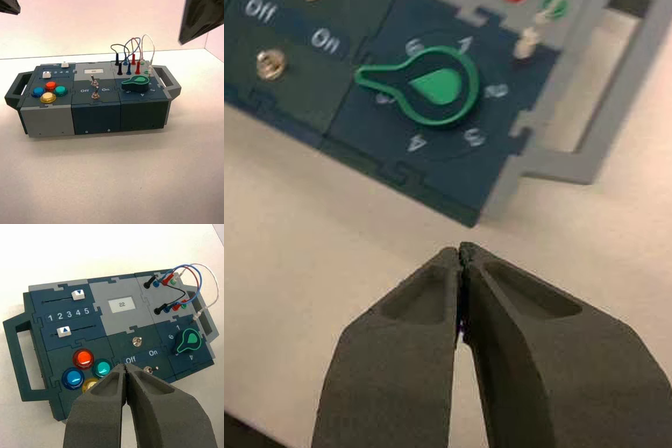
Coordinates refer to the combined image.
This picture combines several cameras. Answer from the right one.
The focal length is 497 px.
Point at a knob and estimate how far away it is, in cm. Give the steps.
Position in the image: (435, 87)
Endpoints: (411, 58), (430, 124)
Size in pixels = √((430 - 411)² + (124 - 58)²) = 69 px
Actual size ≈ 3.7 cm
Depth = focal length × actual size / size in pixels = 497 × 3.7 / 69 = 26.7 cm
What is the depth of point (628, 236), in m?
0.346
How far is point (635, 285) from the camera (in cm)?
34.4
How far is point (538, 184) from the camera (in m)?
0.357
